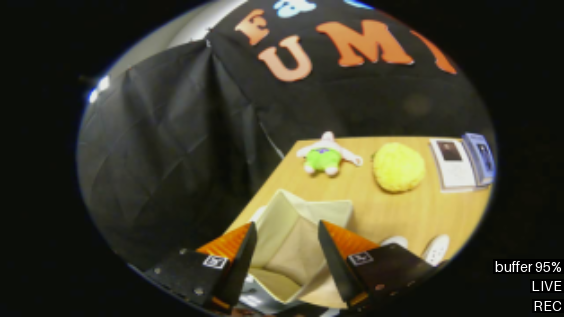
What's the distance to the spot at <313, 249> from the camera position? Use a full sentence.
The spot at <313, 249> has a depth from the camera of 34.5 cm.
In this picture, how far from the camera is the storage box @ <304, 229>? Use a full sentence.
The storage box @ <304, 229> sits 41.0 cm from the camera.
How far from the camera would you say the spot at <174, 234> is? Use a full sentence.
The spot at <174, 234> is at a depth of 58.3 cm.
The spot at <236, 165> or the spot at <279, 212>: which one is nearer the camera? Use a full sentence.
The nearer to the camera, of the spot at <236, 165> and the spot at <279, 212>, is the spot at <279, 212>.
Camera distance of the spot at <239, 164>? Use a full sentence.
In this image, the depth of the spot at <239, 164> is roughly 104.1 cm.
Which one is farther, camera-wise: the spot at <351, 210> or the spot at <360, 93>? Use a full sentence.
Comparing how far the spot at <351, 210> and the spot at <360, 93> are from the camera, the farther is the spot at <360, 93>.
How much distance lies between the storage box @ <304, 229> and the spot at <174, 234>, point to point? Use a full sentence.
Measured point to point, the storage box @ <304, 229> and the spot at <174, 234> are 81.0 cm apart.
